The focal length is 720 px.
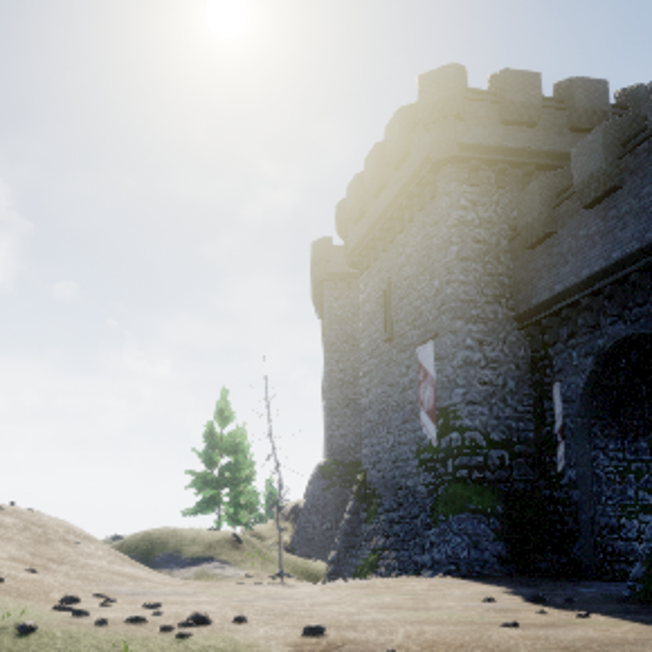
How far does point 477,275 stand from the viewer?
84.5ft

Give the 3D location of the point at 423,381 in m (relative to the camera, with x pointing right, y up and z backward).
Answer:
(3.40, -2.15, -26.69)

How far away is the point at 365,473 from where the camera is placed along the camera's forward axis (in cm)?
3220

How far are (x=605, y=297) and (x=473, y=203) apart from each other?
6642 mm

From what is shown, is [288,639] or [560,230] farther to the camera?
[560,230]

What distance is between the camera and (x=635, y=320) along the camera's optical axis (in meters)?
20.7

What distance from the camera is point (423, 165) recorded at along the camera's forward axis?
27516 mm

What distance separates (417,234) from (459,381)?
6753 millimetres

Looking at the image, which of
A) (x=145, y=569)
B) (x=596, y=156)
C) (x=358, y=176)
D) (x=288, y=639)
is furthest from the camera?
(x=358, y=176)

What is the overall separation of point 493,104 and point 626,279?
9.26 metres

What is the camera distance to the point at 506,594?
47.1ft

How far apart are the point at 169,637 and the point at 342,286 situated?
49083mm

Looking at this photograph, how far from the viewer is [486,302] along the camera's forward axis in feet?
83.9

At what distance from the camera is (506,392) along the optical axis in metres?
24.9

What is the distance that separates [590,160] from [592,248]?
238cm

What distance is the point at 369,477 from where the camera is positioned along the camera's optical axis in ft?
104

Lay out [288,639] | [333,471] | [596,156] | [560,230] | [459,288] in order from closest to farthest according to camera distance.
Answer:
[288,639], [596,156], [560,230], [459,288], [333,471]

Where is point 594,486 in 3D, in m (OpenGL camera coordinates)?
(7.78, -4.88, -21.95)

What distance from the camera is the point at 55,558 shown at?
14624 millimetres

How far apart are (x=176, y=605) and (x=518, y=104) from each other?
21812 mm

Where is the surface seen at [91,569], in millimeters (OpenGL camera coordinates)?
(-5106, -5306, -14551)

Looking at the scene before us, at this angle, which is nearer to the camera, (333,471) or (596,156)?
(596,156)

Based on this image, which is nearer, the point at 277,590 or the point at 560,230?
the point at 277,590
